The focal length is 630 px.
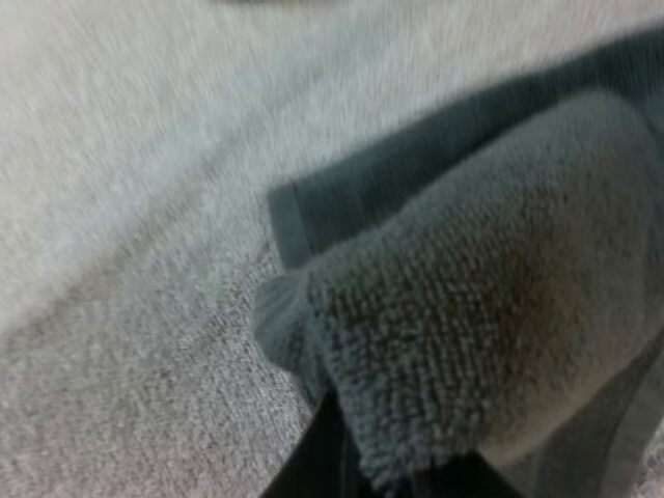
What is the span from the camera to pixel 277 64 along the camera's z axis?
0.319 metres

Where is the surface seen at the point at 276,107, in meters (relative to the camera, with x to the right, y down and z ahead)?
(-0.035, -0.076, 0.314)

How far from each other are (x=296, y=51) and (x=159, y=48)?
0.222 ft

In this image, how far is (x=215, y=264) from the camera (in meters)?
0.291

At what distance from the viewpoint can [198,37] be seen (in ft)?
1.046

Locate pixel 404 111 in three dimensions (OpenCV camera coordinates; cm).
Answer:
(2.9, -7.4, 31.5)

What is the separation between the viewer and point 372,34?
325 mm

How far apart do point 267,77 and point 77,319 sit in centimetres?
14.7

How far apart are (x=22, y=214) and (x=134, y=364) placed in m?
0.091

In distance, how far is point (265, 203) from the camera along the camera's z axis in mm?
300

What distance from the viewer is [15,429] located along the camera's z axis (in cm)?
26.9

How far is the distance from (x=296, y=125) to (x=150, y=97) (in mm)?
72

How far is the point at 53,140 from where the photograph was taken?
0.996 feet

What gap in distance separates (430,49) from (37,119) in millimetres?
195

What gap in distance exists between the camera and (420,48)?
32.4cm

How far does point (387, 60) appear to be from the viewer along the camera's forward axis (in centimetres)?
32.2

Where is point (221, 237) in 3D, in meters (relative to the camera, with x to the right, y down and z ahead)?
(-0.058, -0.010, 0.295)

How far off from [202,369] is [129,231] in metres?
0.076
